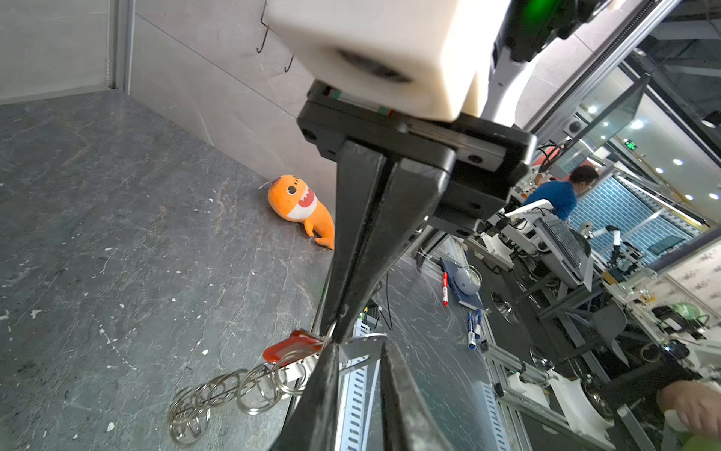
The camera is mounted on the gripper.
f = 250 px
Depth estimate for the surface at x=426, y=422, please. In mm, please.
63 millimeters
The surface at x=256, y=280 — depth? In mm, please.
514 millimeters
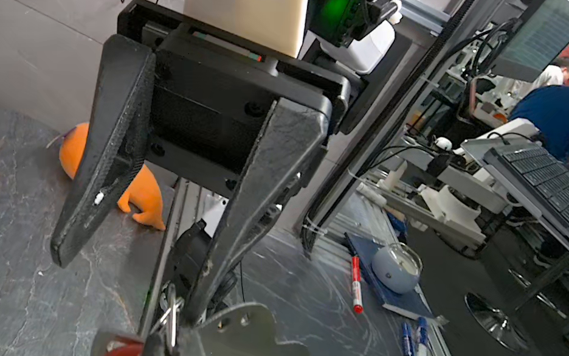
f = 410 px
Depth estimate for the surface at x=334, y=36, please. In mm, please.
281 millimeters
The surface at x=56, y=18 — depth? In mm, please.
683 millimeters
